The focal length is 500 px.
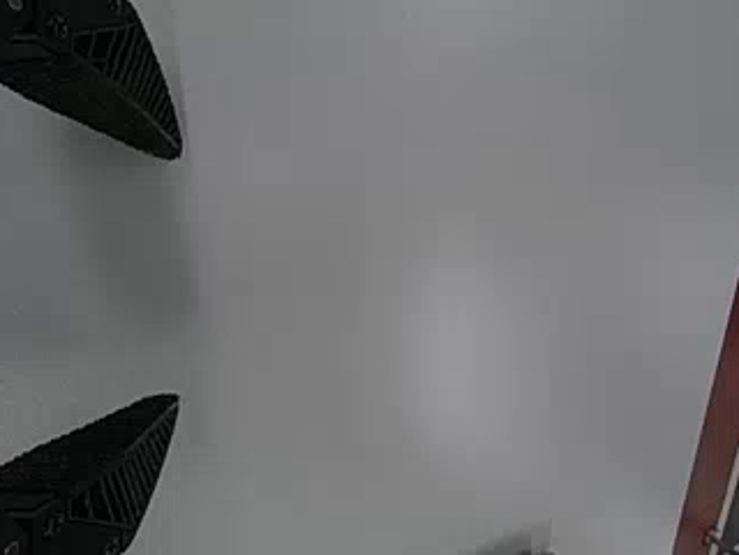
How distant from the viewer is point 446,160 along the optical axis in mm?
241

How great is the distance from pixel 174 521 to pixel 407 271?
0.515 ft

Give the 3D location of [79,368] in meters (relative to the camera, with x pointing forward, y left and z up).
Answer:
(0.187, 0.108, -0.034)

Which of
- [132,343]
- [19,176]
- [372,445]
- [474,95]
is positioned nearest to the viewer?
[19,176]

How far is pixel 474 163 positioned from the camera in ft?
0.82

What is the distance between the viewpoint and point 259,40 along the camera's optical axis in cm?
18.4

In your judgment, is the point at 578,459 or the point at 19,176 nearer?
the point at 19,176

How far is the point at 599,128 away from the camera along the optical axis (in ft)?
0.94

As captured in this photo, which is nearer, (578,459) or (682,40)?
(682,40)

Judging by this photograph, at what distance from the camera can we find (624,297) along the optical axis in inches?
13.70

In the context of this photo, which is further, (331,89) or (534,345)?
(534,345)

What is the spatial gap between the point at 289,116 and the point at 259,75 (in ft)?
0.06

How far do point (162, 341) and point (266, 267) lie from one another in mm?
50

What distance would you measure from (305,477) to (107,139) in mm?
180

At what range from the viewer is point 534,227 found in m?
0.28

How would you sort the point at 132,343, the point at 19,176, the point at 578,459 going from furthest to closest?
the point at 578,459
the point at 132,343
the point at 19,176

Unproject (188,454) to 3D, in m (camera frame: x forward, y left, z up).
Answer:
(0.218, 0.079, -0.077)

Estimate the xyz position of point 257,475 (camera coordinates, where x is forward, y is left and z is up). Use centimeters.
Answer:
(24.0, 5.4, -9.5)

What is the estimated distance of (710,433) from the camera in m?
2.51

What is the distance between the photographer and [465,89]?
234 mm

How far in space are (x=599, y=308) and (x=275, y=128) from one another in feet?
0.82

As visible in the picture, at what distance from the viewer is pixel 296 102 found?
0.648 feet

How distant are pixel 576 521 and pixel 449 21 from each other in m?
0.39
